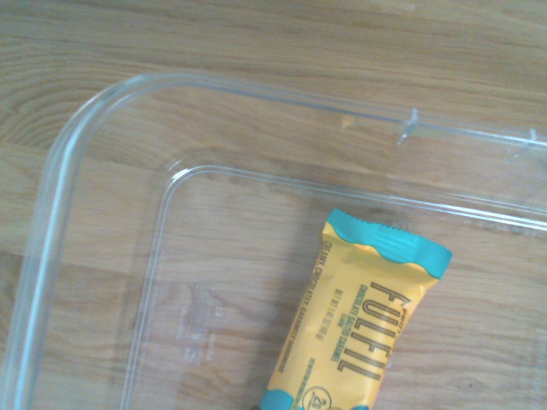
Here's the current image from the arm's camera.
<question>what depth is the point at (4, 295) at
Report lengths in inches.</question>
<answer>9.5 in</answer>
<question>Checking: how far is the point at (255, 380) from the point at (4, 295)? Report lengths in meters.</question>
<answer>0.123 m</answer>
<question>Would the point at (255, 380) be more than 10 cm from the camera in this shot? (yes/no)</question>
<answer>Yes</answer>
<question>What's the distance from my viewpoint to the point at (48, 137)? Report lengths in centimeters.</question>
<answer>24.3 cm</answer>
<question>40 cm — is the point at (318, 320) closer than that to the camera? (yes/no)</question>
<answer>Yes</answer>
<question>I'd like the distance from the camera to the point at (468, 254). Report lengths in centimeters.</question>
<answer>23.7 cm</answer>
